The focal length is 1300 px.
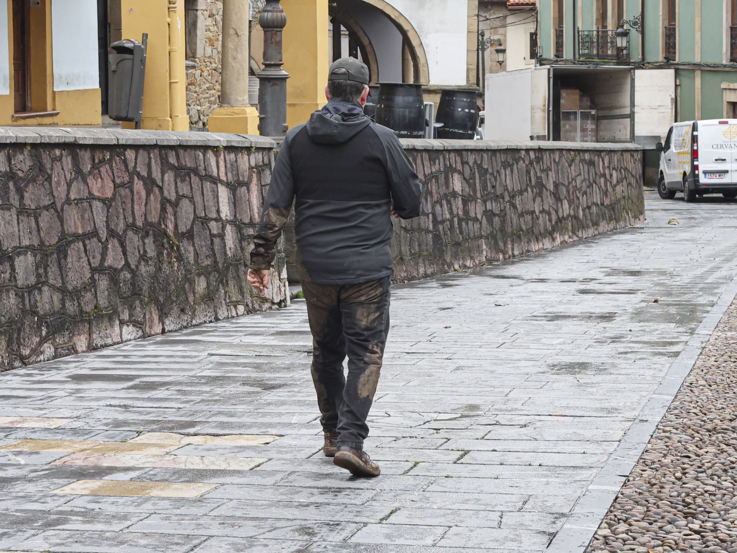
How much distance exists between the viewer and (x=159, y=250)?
9361 millimetres

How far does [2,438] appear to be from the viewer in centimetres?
574

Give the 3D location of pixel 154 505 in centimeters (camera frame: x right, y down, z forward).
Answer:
(-76, 81, 458)

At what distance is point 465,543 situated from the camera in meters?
4.10

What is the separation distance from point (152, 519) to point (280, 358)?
3775 millimetres

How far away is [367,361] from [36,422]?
6.11 feet

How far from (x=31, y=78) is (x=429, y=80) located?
42.6ft

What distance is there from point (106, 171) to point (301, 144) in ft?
12.8

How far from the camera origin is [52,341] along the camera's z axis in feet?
26.8

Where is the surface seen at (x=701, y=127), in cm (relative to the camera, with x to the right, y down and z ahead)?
(786, -352, 3063)

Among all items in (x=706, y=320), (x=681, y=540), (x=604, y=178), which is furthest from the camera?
(x=604, y=178)

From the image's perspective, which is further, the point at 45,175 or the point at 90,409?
the point at 45,175

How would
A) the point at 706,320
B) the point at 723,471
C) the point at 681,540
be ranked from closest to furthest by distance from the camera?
the point at 681,540
the point at 723,471
the point at 706,320

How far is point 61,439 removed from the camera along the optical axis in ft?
18.8

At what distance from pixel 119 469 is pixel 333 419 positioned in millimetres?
900

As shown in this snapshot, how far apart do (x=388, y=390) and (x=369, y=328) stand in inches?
71.3

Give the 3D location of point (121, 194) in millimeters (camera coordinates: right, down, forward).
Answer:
(-1705, -566, 8954)

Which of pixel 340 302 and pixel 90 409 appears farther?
pixel 90 409

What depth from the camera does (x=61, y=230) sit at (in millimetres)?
8304

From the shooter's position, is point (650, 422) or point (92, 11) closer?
point (650, 422)

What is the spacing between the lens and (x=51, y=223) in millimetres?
8187

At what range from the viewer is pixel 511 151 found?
16.4m

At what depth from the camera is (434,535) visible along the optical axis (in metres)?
4.19
